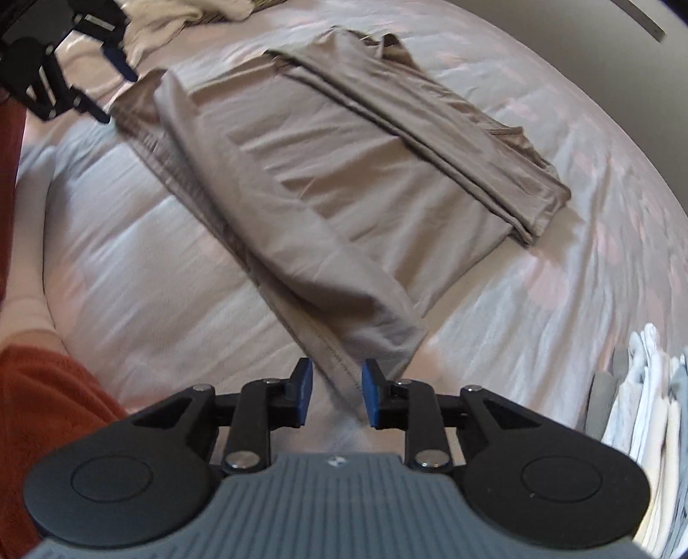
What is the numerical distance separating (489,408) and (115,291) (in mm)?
244

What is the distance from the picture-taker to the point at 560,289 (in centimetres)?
26.9

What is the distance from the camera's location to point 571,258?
291 mm

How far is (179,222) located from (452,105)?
362mm

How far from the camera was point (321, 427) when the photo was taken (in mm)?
188

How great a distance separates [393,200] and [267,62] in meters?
0.261

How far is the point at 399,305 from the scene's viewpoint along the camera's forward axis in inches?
7.56

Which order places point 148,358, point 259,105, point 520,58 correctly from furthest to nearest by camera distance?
point 520,58 > point 259,105 > point 148,358

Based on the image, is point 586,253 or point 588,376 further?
point 586,253

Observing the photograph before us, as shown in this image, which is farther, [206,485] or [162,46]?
[162,46]

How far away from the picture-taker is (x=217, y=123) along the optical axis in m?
0.271

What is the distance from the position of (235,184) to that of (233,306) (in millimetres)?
92

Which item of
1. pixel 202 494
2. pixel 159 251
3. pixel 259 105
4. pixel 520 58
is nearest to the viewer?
pixel 202 494

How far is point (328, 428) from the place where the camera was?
0.188m

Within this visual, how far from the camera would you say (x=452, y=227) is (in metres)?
0.269

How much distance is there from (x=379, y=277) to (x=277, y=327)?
0.074 meters

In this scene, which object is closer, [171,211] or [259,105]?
[171,211]

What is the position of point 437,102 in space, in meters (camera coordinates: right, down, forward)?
(0.126, -0.236, 0.345)

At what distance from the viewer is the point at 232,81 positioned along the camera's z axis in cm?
30.2

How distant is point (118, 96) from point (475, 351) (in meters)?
0.421

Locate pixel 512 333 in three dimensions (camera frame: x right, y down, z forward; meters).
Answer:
(0.144, 0.036, 0.238)

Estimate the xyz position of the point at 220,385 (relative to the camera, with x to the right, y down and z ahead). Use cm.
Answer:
(-7.4, 6.1, 18.9)

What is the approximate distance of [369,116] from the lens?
31.0 cm
